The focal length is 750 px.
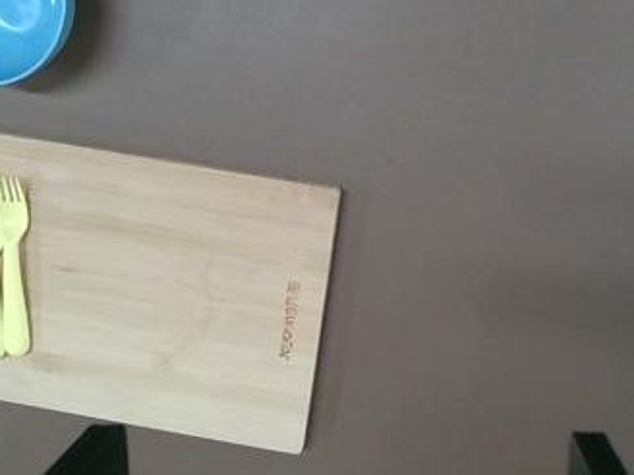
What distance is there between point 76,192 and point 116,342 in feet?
0.444

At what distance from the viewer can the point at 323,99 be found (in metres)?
0.615

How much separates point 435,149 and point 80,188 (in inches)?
11.85

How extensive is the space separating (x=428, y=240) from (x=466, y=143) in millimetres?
87

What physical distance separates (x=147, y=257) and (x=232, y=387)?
5.29 inches

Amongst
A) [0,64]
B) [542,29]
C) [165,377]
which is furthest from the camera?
[165,377]

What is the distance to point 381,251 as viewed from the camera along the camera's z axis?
2.085ft

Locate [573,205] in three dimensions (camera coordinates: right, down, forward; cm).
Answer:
(21.2, -2.6, 60.2)

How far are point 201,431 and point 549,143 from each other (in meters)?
0.392

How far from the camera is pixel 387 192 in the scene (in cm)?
62.4

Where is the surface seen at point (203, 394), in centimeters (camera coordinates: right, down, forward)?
(-9.7, 13.7, 67.9)

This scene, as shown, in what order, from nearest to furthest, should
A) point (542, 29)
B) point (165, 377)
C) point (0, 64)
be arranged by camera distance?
point (542, 29) < point (0, 64) < point (165, 377)

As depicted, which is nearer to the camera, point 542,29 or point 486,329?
point 542,29

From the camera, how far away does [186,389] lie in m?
0.680

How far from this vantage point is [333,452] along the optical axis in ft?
2.242

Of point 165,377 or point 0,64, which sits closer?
point 0,64

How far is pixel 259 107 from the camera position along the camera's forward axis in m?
0.625

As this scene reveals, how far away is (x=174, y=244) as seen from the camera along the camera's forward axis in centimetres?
65.0

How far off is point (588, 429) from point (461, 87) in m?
0.317

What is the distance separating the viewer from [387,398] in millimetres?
664

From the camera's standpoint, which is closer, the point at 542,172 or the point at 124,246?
the point at 542,172

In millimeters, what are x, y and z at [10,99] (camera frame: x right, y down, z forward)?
(-258, -118, 657)

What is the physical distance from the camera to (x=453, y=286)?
0.633 metres
